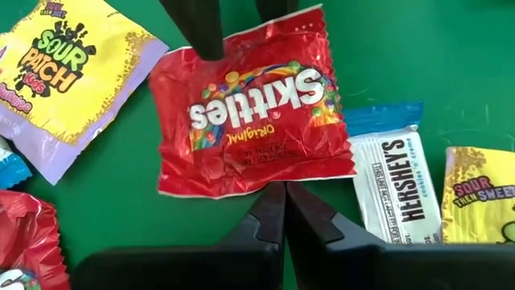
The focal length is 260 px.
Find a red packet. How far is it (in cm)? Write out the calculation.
Location: (253, 125)
Opposite edges: (162, 125), (336, 90)
Size in pixels = √((336 - 162)² + (125 - 90)²) = 177 px
True size ≈ 7.4 cm
Depth = focal length · true size / size in pixels = 260 · 7.4 / 177 = 10.9 cm
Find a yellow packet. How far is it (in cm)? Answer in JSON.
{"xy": [79, 55], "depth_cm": 13.2}
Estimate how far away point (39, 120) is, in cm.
12.7
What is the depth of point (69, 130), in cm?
12.6
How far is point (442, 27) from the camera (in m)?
0.119
